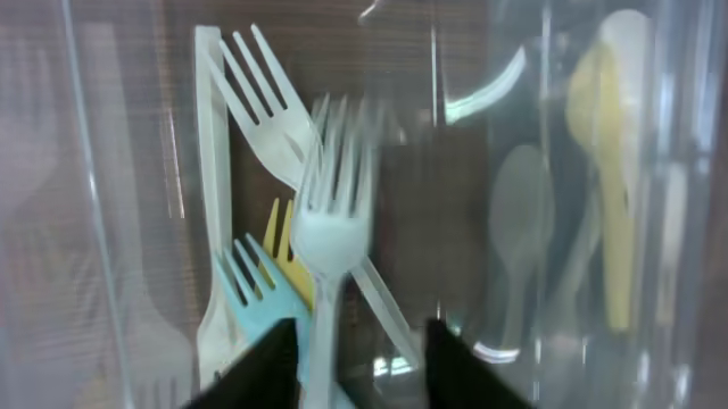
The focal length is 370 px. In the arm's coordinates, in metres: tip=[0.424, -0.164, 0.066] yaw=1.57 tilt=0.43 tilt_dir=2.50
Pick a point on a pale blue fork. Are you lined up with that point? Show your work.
Pale blue fork: at (279, 306)
Where the gripper would land: (325, 272)
Gap right in the image ≈ -0.018 m
Gap up in the image ≈ -0.013 m
Image right, in the arm's axes = (cos(yaw), sin(yaw)) = (cos(1.57), sin(1.57)) = (0.001, 1.000)
Image up, in the arm's axes = (-sin(yaw), cos(yaw)) = (-1.000, 0.001)
Move = gap right · image right + gap up · image up = -0.018 · (0.001, 1.000) + (-0.013) · (-1.000, 0.001) = (0.013, -0.018) m
Goal = tip + move = (0.424, -0.164) + (0.013, -0.018) = (0.437, -0.182) m
Distance to move = √(0.013² + (-0.018)²) = 0.022 m
Lined up (within 0.02 m)? 0.022 ≥ 0.02, so no
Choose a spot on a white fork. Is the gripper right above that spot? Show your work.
White fork: at (279, 132)
Where the gripper would land: (325, 272)
Gap right in the image ≈ -0.016 m
Gap up in the image ≈ 0.057 m
Image right, in the arm's axes = (cos(yaw), sin(yaw)) = (cos(1.57), sin(1.57)) = (0.001, 1.000)
Image up, in the arm's axes = (-sin(yaw), cos(yaw)) = (-1.000, 0.001)
Move = gap right · image right + gap up · image up = -0.016 · (0.001, 1.000) + 0.057 · (-1.000, 0.001) = (-0.057, -0.016) m
Goal = tip + move = (0.424, -0.164) + (-0.057, -0.016) = (0.367, -0.180) m
Distance to move = √((-0.057)² + (-0.016)²) = 0.059 m
Lined up (within 0.02 m)? 0.059 ≥ 0.02, so no
